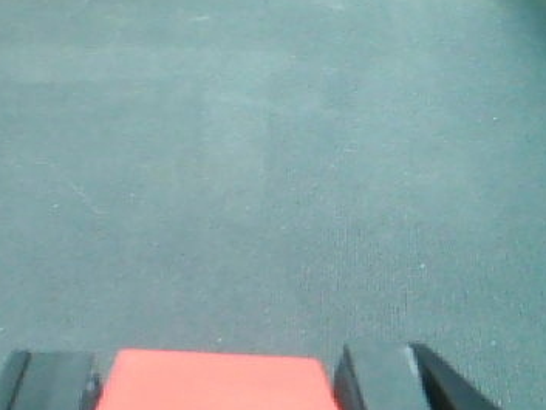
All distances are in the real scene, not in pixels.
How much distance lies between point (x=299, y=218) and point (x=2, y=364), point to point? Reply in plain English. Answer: Between point (x=299, y=218) and point (x=2, y=364), the distance is 20.1 centimeters.
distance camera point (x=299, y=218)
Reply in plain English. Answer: Relative to the camera, point (x=299, y=218) sits at a depth of 49.1 centimeters.
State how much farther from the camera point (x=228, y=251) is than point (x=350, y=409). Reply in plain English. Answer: How much farther point (x=228, y=251) is than point (x=350, y=409) from the camera: 35.7 centimeters.
